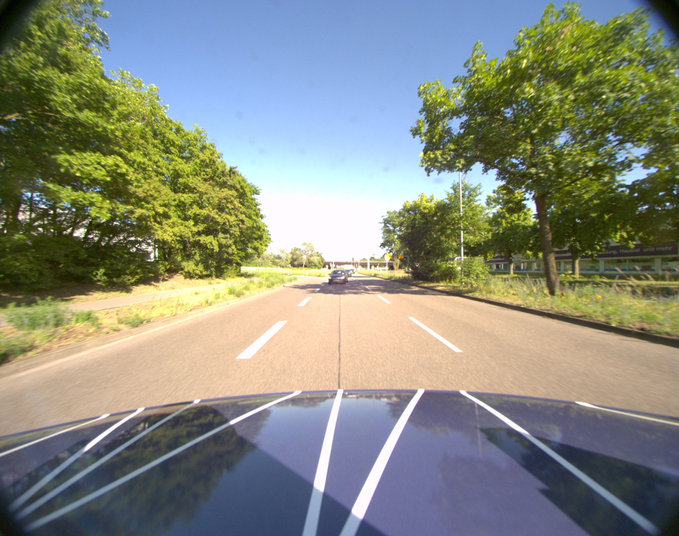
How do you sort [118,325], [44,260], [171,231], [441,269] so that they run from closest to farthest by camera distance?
[118,325], [44,260], [171,231], [441,269]

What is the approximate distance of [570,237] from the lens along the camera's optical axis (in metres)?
27.2

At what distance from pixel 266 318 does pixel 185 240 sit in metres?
14.3

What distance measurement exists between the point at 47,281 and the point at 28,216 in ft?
13.6

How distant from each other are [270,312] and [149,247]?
45.1ft

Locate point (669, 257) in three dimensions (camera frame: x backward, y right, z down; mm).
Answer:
(-27138, 37417, -1487)

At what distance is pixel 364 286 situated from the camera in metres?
20.1

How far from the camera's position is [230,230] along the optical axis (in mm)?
18016

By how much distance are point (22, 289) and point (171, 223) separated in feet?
19.9

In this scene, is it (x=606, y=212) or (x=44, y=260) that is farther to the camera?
(x=606, y=212)

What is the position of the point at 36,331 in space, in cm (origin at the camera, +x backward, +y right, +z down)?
(-502, -641, 129)

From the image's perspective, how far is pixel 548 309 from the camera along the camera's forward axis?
727cm

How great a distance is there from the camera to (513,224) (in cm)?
3624

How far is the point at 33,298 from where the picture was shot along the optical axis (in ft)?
27.6

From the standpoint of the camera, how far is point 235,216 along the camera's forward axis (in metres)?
19.8

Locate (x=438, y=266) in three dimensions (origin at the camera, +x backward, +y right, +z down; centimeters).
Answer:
(-2024, 833, -40)

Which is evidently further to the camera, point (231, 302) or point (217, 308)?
point (231, 302)

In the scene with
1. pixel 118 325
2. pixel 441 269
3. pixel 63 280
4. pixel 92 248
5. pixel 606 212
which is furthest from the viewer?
pixel 606 212

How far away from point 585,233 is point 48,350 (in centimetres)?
3619

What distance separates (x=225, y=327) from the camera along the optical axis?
7.19 m

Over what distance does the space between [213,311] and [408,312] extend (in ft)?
25.0

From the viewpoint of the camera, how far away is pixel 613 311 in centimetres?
644

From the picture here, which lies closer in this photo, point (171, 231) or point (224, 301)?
point (224, 301)
